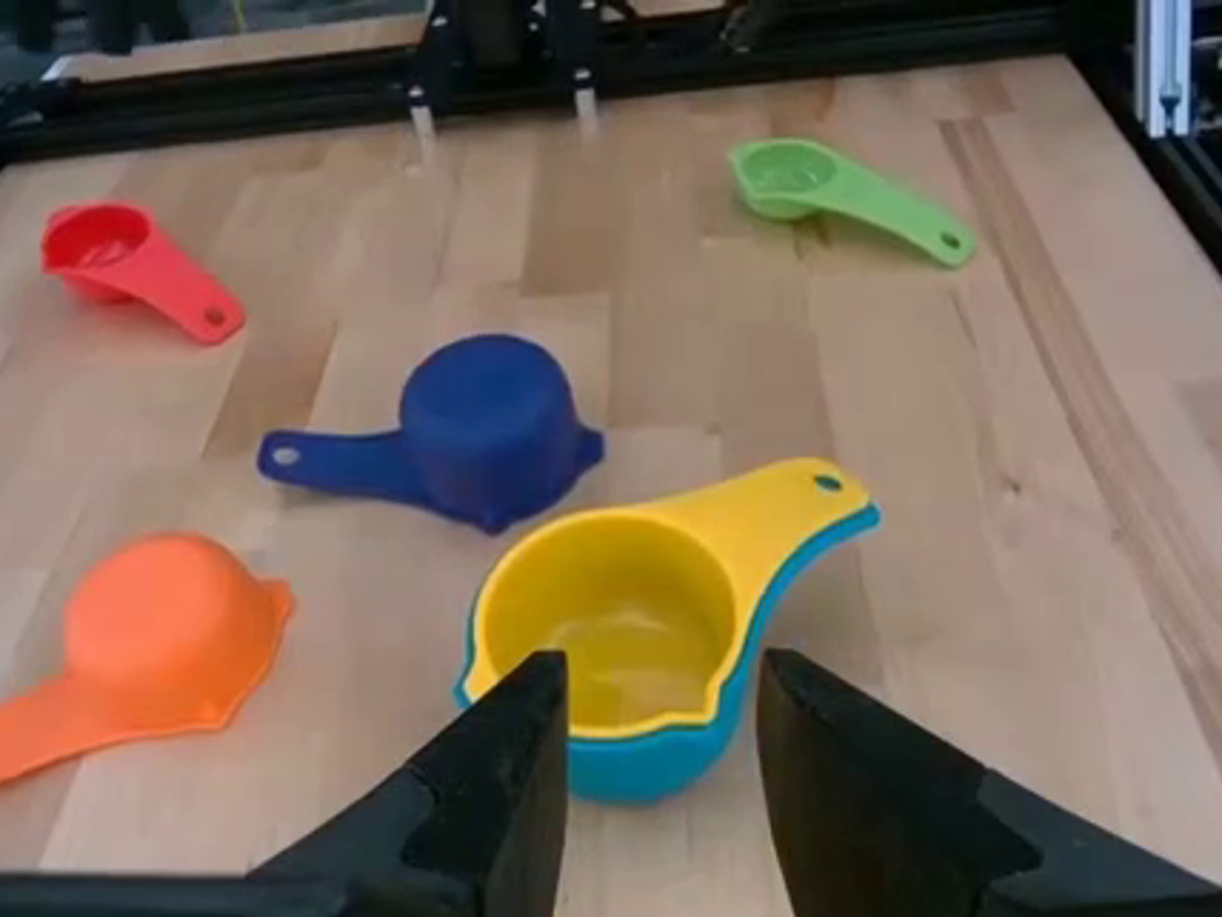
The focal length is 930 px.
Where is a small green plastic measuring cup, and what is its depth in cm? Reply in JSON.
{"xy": [803, 181], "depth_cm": 47.9}
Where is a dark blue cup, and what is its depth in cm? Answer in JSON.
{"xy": [492, 447], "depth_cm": 35.1}
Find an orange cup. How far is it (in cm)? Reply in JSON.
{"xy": [175, 618], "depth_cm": 31.7}
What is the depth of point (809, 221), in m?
0.488
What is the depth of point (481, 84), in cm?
59.4
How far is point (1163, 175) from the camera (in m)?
0.482
